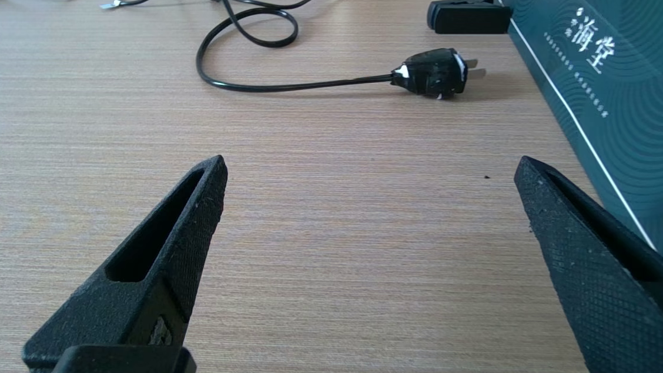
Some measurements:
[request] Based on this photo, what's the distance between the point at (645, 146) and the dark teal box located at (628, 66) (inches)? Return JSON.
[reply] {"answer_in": 1.5}
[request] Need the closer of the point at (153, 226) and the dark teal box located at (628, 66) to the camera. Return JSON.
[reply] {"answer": "point at (153, 226)"}
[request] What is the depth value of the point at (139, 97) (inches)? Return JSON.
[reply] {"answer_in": 10.1}
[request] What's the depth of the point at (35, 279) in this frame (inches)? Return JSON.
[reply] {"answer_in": 6.5}
